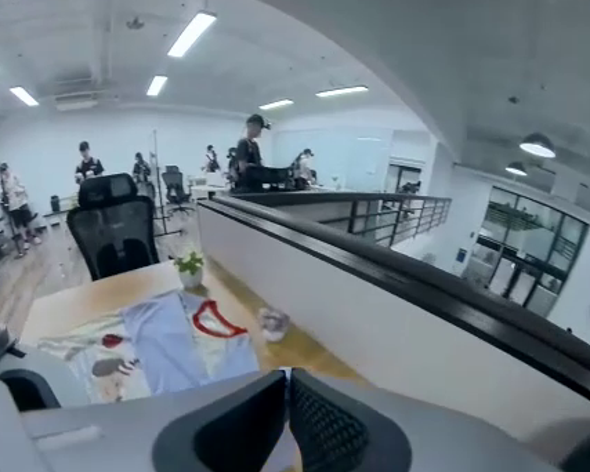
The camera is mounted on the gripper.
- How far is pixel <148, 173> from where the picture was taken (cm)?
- around 407.4 centimeters
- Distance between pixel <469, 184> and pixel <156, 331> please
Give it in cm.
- around 709.7 centimeters
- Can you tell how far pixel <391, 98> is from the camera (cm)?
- around 421.3 centimeters
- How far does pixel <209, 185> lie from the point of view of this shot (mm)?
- around 3923 millimeters
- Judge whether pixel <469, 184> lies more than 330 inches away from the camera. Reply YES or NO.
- NO
